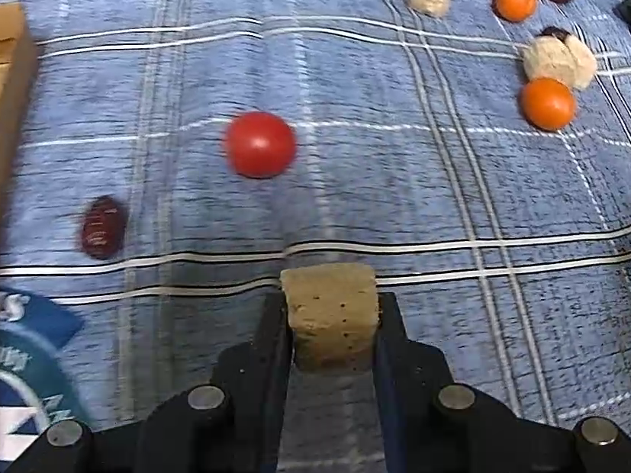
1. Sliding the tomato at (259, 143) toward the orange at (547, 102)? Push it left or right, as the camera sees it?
right
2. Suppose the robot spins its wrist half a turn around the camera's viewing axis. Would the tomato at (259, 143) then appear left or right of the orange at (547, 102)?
right
